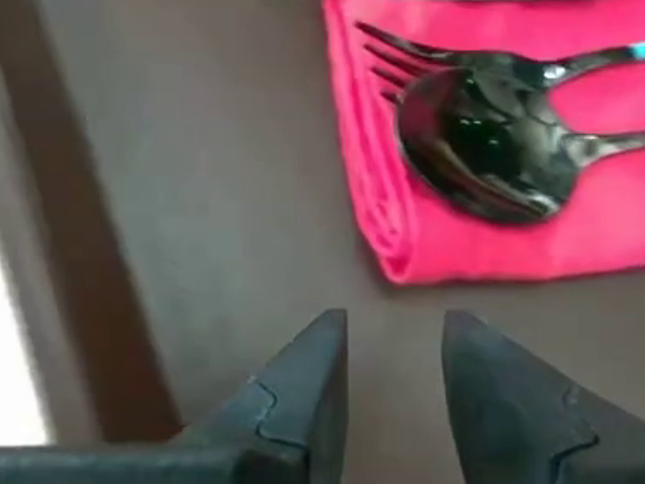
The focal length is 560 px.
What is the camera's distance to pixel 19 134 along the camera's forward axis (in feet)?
0.47

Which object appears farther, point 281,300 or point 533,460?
point 281,300

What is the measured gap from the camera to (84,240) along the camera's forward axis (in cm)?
13.8

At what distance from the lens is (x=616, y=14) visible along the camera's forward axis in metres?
0.17

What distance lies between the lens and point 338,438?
0.282ft

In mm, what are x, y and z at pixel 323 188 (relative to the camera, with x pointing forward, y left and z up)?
(150, 0, 14)

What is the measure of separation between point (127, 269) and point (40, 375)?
0.03 meters

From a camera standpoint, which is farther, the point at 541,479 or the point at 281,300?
the point at 281,300

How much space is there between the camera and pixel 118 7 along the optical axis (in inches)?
6.24

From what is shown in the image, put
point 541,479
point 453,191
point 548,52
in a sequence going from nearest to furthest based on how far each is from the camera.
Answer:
1. point 541,479
2. point 453,191
3. point 548,52

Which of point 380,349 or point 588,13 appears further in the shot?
point 588,13

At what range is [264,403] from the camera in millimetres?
69

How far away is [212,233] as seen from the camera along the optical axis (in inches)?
5.62

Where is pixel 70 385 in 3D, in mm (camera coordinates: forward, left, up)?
(128, 56, -32)

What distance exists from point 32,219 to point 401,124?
92 mm

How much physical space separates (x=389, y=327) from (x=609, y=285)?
0.06 metres

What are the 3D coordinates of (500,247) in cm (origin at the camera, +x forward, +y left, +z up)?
(13.8, -4.4, -0.1)

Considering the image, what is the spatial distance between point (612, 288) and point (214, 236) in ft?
0.36

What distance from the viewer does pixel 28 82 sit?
14.9cm

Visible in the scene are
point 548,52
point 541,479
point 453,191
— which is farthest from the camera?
point 548,52

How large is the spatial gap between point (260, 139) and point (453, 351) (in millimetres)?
84

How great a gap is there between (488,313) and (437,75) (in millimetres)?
64

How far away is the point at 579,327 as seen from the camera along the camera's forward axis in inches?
5.77
